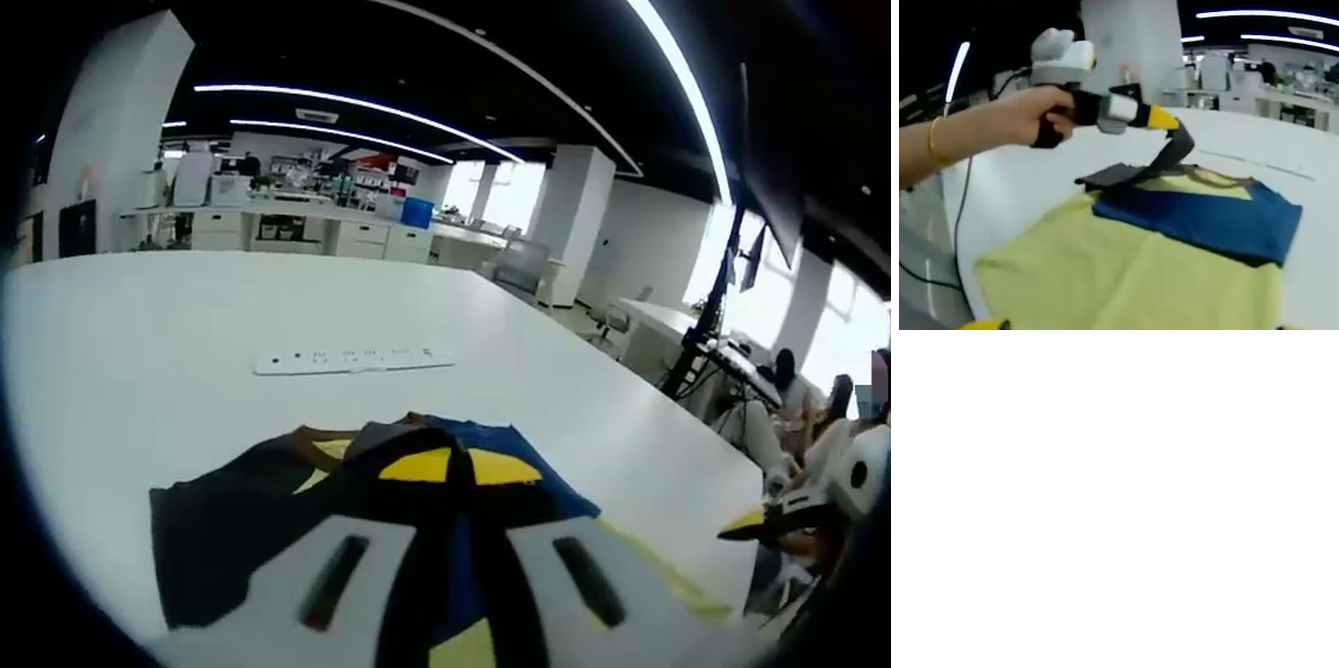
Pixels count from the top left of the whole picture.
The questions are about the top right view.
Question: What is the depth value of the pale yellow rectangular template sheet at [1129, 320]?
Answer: It's 17.6 cm away.

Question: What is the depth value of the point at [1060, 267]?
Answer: It's 26.3 cm away.

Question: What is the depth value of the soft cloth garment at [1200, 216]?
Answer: It's 30.0 cm away.

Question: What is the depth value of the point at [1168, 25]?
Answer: It's 314.5 cm away.

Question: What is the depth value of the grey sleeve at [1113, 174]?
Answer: It's 46.3 cm away.

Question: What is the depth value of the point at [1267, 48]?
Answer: It's 462.3 cm away.

